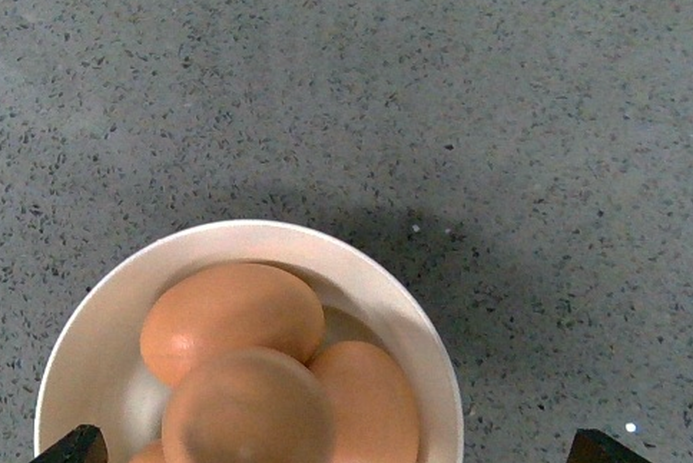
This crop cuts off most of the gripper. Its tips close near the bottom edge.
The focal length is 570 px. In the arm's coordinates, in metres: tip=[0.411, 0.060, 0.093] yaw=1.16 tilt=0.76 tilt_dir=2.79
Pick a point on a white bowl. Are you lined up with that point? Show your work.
White bowl: at (98, 382)
Going straight down, the gripper lands at: (322, 446)
Gap right in the picture ≈ -0.068 m
Gap up in the picture ≈ 0.018 m
Picture right, in the arm's axes = (cos(yaw), sin(yaw)) = (cos(1.16), sin(1.16)) = (0.399, 0.917)
Picture up, in the arm's axes = (-sin(yaw), cos(yaw)) = (-0.917, 0.399)
Move = gap right · picture right + gap up · picture up = -0.068 · (0.399, 0.917) + 0.018 · (-0.917, 0.399) = (-0.044, -0.055) m
Goal = tip + move = (0.411, 0.060) + (-0.044, -0.055) = (0.367, 0.005) m
Distance to move = √((-0.044)² + (-0.055)²) = 0.070 m
Lined up (within 0.02 m)? 0.070 ≥ 0.02, so no
